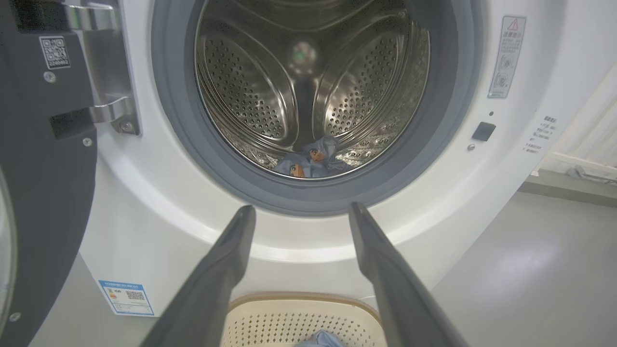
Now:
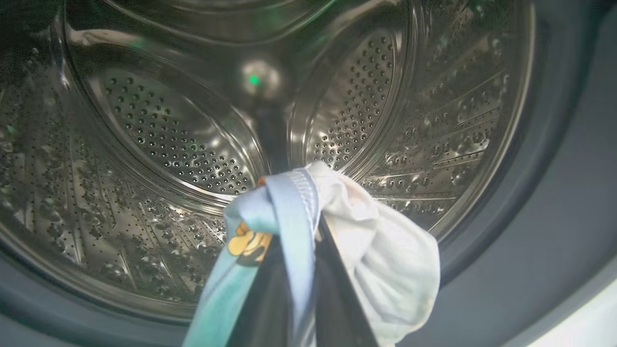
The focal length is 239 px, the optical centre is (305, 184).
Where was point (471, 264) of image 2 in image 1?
[401, 149]
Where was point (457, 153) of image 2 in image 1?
hidden
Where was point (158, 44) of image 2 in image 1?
[246, 23]
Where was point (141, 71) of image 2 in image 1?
[231, 38]
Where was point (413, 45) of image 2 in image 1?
[410, 47]
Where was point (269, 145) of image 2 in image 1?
[301, 102]
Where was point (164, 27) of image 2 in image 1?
[252, 12]
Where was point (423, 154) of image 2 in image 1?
[405, 120]
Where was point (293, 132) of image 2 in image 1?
[319, 94]
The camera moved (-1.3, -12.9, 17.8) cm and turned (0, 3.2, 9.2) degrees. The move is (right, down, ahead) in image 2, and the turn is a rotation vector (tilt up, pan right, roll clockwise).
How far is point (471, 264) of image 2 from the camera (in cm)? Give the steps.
In image 1: (401, 149)
Lens distortion: small
Without the rotation = (401, 149) rotated by (0, -3.2, -9.2) degrees = (379, 136)
Disparity in y = 136 − 264 = -128 px
Pixels from centre = 136 − 184 = -48 px
Depth = (focal length × move down − pixels from centre × move ahead) / disparity = (239 × (-12.9) − (-48) × 17.8) / (-128) = (-3083.1 − (-854.4)) / (-128) = -2228.7 / (-128) = 17.4 cm
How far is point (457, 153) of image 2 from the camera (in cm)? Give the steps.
In image 1: hidden, so can't triangulate
Depth ≈ 30.8 cm
